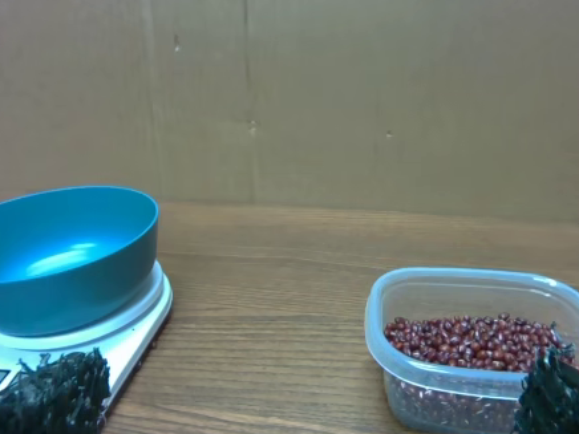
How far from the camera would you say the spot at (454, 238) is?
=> 54.0 centimeters
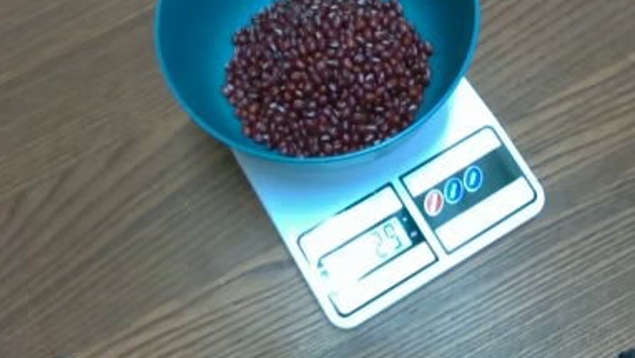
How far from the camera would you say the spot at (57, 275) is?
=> 35.8 centimeters
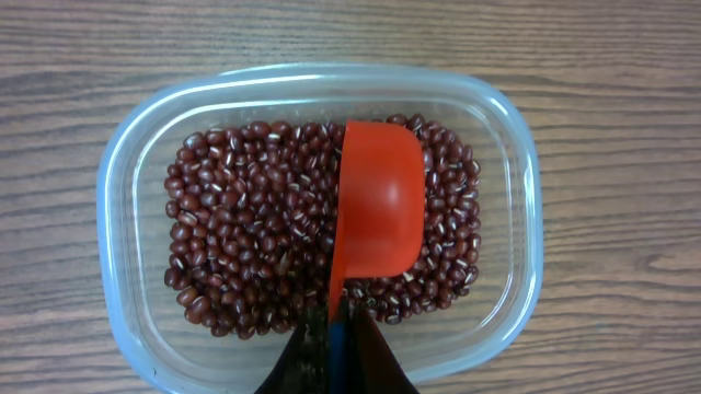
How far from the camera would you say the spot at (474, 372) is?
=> 21.7 centimeters
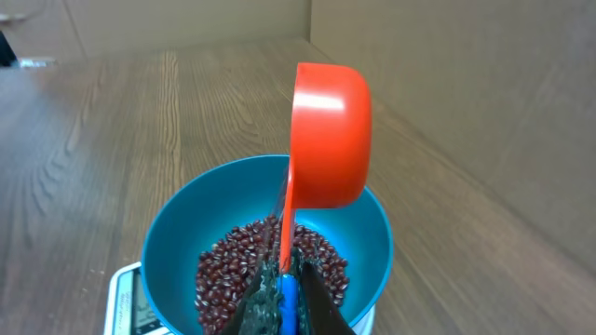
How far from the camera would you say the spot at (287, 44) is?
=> 87.9 centimeters
